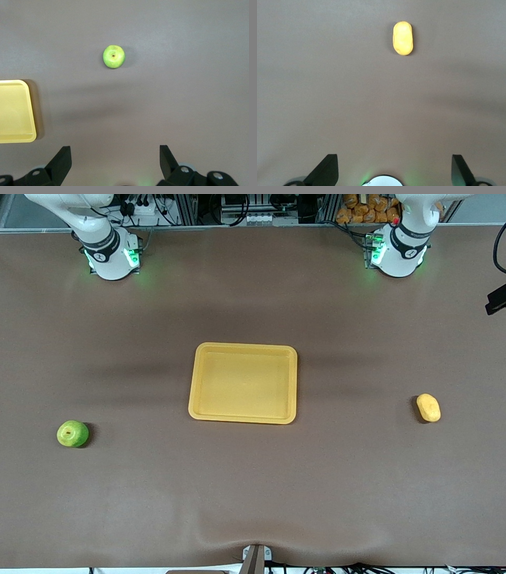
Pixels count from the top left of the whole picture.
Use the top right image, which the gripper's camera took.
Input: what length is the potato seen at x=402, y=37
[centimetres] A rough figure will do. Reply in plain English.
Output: I'd say 9 centimetres.
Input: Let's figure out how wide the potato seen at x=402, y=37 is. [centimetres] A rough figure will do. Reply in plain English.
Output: Somewhere near 6 centimetres.
